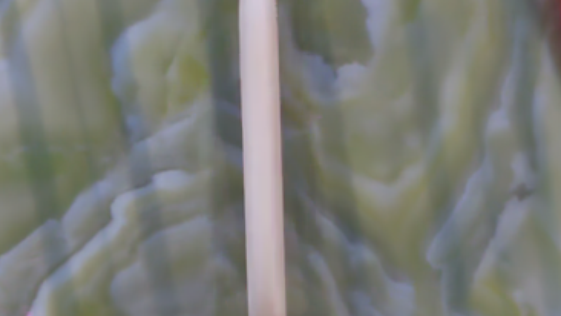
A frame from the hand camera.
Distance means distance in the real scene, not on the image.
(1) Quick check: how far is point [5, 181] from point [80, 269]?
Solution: 0.047 meters
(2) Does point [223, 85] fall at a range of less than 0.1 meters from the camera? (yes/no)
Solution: no
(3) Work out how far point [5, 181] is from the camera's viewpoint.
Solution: 0.282 meters
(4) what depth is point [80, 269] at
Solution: 0.285 meters
